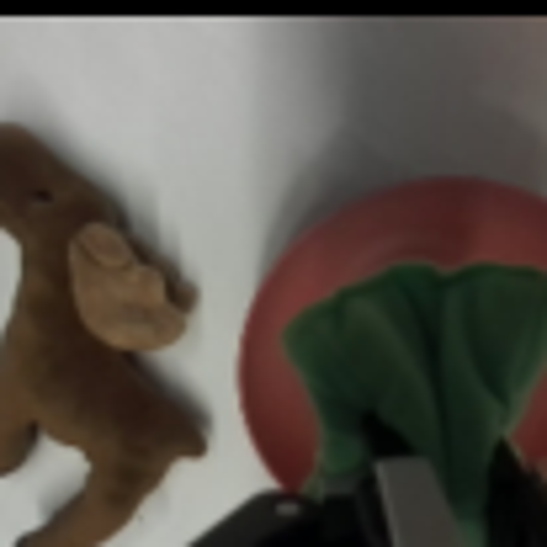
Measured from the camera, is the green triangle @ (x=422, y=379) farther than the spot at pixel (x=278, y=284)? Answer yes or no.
No
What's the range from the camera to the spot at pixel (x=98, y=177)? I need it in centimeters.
33.2 centimeters or so.
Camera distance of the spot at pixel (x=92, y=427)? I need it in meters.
Estimated at 0.303 meters.
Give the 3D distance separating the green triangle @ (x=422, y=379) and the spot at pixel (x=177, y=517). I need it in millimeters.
Straight line: 276 millimeters.
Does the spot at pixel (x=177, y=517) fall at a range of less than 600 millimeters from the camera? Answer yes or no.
Yes
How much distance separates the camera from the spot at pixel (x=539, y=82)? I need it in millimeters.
Around 303 millimeters.
